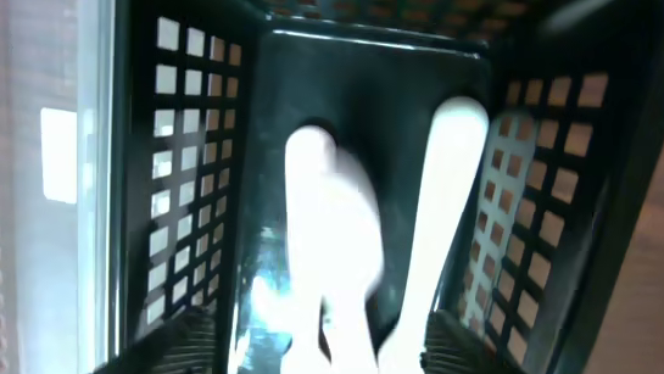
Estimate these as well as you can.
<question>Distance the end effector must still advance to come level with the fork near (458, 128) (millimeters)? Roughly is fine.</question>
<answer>76 millimetres</answer>
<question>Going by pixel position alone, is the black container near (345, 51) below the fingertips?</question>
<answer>no</answer>
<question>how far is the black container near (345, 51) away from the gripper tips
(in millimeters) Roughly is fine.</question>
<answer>118 millimetres</answer>
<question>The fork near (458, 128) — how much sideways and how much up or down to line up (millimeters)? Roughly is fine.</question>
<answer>54 millimetres right, 32 millimetres up</answer>
